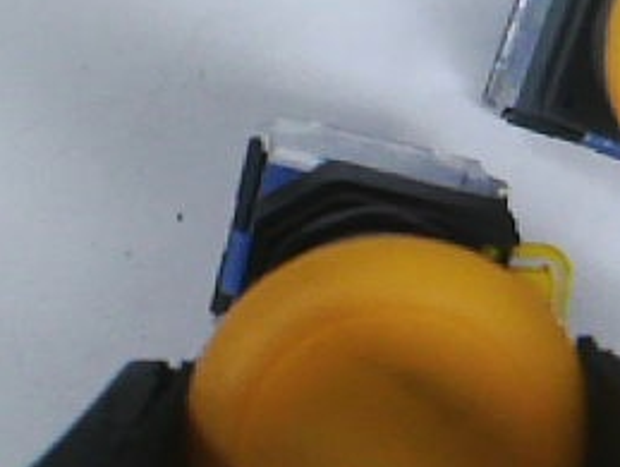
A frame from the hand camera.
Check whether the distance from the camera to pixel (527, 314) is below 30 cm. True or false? true
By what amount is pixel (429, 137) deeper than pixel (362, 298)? Around 11 cm deeper.
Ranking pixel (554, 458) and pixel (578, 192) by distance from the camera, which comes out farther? Looks like pixel (578, 192).
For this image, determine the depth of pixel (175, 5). Around 20 cm.
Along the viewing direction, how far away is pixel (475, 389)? I'd say 11 cm.
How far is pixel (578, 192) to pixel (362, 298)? It comes to 12 cm.
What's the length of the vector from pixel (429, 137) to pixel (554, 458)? Roughly 11 cm.
